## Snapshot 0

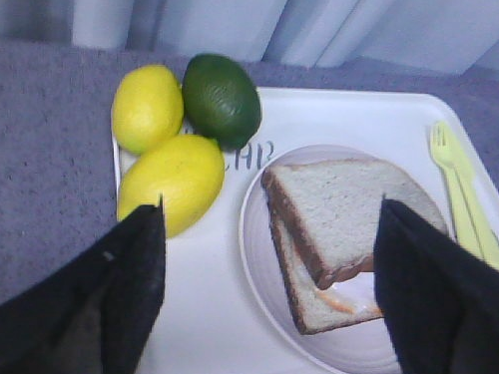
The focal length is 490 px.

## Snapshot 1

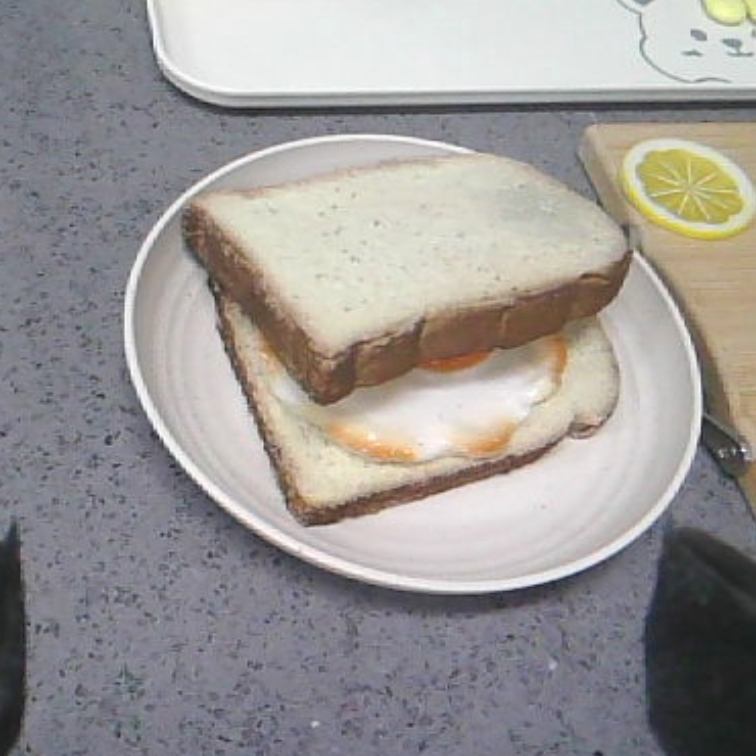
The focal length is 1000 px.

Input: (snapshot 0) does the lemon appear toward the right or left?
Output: left
